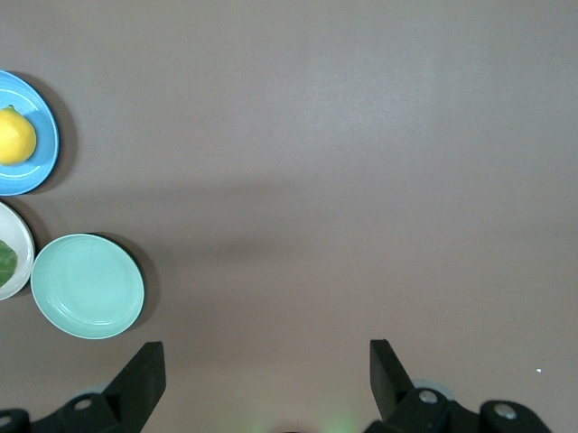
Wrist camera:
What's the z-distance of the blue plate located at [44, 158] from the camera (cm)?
56.4cm

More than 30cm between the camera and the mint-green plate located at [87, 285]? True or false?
true

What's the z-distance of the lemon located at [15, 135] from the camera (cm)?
51.9cm

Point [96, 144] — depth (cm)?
57.2cm

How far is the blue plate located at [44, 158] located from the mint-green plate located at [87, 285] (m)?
0.229m

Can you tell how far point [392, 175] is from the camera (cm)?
57.6cm

